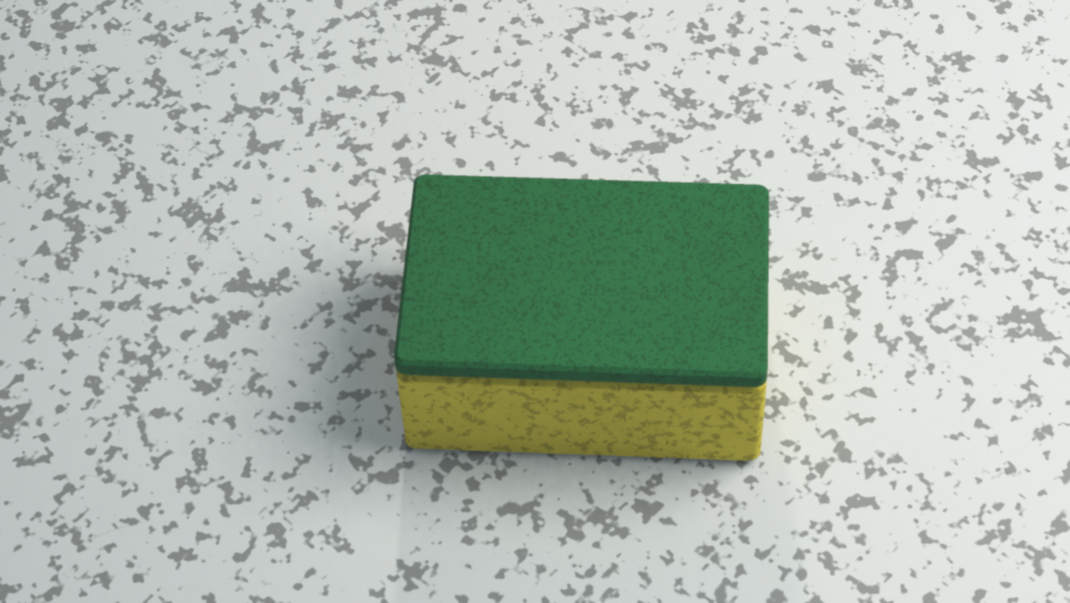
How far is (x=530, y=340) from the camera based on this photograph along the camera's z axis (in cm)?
57.8

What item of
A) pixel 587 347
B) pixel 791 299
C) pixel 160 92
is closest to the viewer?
pixel 587 347

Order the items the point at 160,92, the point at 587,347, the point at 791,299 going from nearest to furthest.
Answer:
the point at 587,347, the point at 791,299, the point at 160,92

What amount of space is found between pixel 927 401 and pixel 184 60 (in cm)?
22.9

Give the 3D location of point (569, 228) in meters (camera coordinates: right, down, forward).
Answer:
(0.008, -0.018, 0.597)

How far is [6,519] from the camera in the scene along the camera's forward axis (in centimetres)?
60.0

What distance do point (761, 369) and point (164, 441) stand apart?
6.00 inches

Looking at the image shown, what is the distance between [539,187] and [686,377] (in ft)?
0.215

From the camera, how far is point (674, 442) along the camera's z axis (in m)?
0.597

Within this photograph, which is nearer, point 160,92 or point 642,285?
point 642,285

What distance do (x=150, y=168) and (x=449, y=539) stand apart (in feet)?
0.470

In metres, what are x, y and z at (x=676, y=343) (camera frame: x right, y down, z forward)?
(0.033, 0.010, 0.576)

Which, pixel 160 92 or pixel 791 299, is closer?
pixel 791 299

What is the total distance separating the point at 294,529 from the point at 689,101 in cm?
16.7

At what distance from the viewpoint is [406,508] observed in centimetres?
59.9

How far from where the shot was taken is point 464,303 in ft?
1.918

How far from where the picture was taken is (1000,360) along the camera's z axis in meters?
0.619

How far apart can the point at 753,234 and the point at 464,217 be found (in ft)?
0.233

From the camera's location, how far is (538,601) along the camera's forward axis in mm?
583

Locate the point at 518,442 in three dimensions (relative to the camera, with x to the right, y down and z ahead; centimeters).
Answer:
(-0.4, 3.5, 60.1)

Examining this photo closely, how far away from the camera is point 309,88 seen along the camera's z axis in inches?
26.66

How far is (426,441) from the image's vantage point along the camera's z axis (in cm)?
60.3
